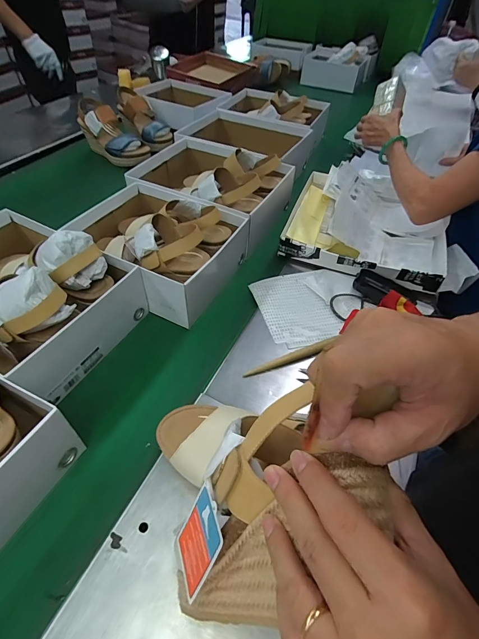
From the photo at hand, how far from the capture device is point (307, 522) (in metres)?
0.167

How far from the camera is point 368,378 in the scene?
0.144 metres

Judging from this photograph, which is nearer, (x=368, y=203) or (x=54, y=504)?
(x=54, y=504)

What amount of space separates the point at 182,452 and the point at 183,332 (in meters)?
0.243

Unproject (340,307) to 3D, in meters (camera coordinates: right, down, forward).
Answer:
(0.181, -0.022, 0.600)

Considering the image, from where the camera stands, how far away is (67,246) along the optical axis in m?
0.465

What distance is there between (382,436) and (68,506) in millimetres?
391

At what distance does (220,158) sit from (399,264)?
0.499 metres

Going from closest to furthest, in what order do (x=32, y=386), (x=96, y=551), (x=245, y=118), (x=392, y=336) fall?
(x=392, y=336)
(x=96, y=551)
(x=32, y=386)
(x=245, y=118)

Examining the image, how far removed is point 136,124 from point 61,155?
9.81 inches

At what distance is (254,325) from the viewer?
1.896 feet

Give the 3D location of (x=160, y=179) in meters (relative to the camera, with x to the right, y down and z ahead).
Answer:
(-0.190, -0.334, 0.796)

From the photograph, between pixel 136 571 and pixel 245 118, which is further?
pixel 245 118

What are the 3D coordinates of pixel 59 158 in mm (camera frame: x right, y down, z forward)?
(-543, -486, 1004)

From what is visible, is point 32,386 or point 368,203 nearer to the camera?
point 32,386

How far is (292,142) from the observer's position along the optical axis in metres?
0.980

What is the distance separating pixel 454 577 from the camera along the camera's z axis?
16.7 cm

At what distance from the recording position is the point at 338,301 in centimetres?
60.9

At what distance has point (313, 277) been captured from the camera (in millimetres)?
647

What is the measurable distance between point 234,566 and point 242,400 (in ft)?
0.838

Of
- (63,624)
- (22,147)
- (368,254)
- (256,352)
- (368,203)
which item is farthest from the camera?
(22,147)

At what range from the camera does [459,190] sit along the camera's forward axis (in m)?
0.585

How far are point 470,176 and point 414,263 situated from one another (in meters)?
0.180
